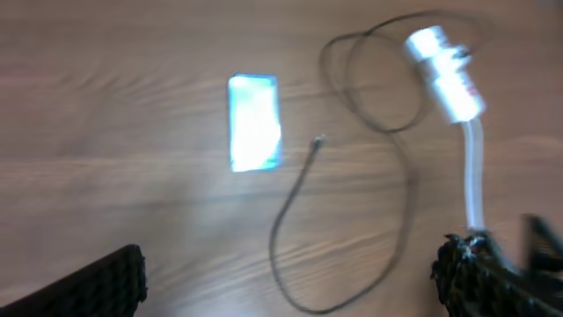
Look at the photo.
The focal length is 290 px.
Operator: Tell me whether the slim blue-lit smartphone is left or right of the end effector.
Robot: Left
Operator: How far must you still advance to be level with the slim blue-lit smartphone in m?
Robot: Approximately 0.372 m
